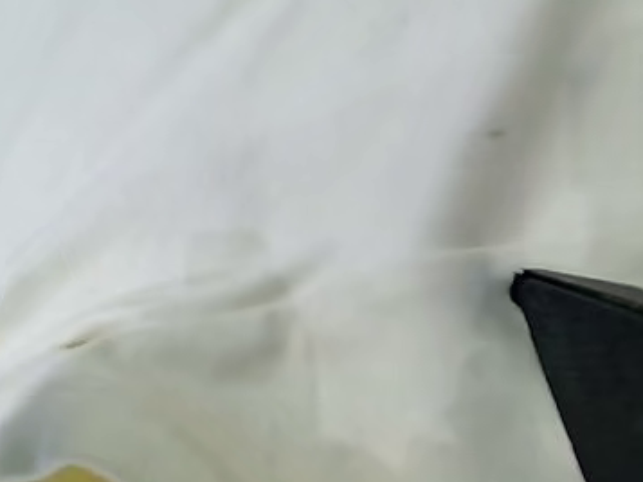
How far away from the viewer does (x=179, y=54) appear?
0.17m

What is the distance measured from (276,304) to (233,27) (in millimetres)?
94

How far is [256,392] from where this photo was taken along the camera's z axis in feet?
0.34

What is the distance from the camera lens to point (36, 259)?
0.18 meters

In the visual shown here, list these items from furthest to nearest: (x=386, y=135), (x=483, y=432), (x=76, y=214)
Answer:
(x=76, y=214)
(x=386, y=135)
(x=483, y=432)

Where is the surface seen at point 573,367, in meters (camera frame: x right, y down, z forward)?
(0.036, 0.018, 0.080)

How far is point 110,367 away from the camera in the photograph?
110 mm

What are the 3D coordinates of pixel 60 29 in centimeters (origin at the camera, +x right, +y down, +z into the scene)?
(-10.3, -8.3, 21.6)

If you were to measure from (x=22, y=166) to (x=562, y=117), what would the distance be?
0.18m

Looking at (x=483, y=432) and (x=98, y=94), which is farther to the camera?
(x=98, y=94)

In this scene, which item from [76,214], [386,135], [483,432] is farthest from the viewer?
[76,214]

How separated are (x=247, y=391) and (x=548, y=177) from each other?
0.07 meters

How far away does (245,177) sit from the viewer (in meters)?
0.14

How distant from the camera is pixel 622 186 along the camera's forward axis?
0.10 meters

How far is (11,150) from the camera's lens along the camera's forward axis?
208 millimetres

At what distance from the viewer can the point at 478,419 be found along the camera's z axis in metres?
0.09

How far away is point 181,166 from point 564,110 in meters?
0.10

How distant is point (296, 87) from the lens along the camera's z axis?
14.4 cm

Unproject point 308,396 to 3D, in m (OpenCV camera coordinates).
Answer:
(-0.002, 0.030, 0.102)

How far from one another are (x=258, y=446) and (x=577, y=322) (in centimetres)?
5.8

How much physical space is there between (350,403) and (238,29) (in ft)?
0.38

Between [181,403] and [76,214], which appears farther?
[76,214]
